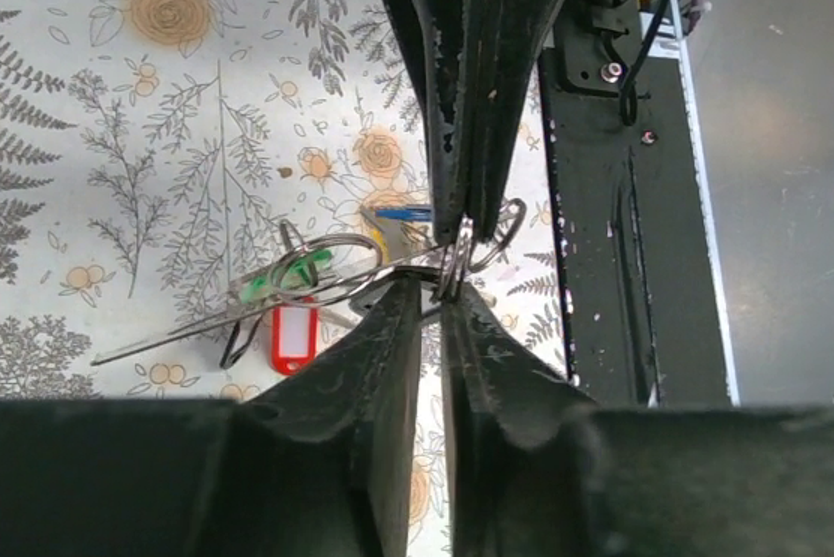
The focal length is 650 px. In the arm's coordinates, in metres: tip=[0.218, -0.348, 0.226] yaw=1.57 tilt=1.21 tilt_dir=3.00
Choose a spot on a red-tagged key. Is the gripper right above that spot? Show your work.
Red-tagged key: at (294, 331)
Where the gripper would land: (294, 364)
Gap right in the picture ≈ -0.003 m
Gap up in the picture ≈ 0.016 m
Picture right, in the arm's axes = (cos(yaw), sin(yaw)) = (cos(1.57), sin(1.57)) = (0.001, 1.000)
Picture up, in the arm's axes = (-sin(yaw), cos(yaw)) = (-1.000, 0.001)
Move = gap right × picture right + gap up × picture up = -0.003 × (0.001, 1.000) + 0.016 × (-1.000, 0.001) = (-0.016, -0.003) m
Goal = tip + move = (0.218, -0.348) + (-0.016, -0.003) = (0.202, -0.351) m
Length of the move = √((-0.016)² + (-0.003)²) = 0.016 m
Lined up (within 0.02 m)? 0.016 < 0.02, so yes
